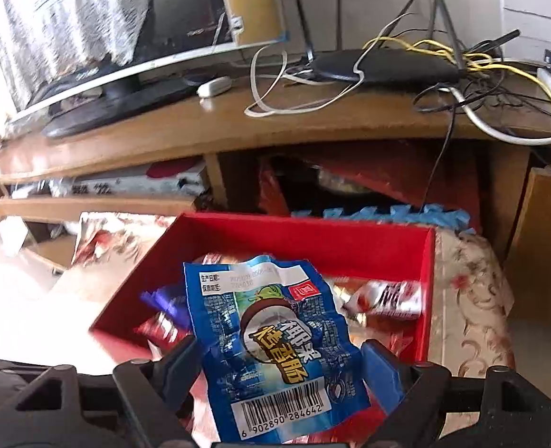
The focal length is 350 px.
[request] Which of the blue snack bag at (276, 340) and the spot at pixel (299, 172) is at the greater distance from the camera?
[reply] the spot at pixel (299, 172)
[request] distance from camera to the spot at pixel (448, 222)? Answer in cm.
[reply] approximately 41.2 cm
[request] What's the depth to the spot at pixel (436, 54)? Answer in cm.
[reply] approximately 48.6 cm
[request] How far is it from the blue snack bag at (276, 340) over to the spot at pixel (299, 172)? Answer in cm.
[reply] approximately 41.1 cm
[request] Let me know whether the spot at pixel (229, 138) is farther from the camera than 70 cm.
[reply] no
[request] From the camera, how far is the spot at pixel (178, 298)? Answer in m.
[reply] approximately 0.306 m
